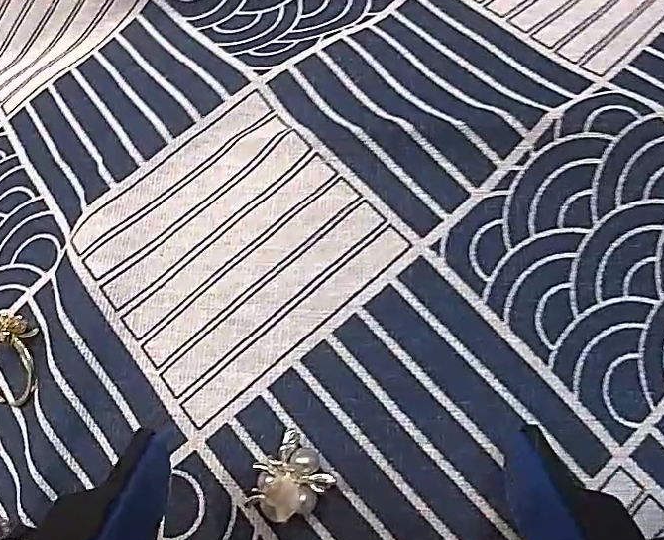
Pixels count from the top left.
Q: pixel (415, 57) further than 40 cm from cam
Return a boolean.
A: False
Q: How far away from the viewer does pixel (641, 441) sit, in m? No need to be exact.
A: 0.13 m.
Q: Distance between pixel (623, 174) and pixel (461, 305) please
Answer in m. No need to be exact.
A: 0.06 m.
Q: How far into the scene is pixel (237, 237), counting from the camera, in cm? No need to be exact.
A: 17 cm.
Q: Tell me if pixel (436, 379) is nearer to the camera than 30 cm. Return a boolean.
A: True
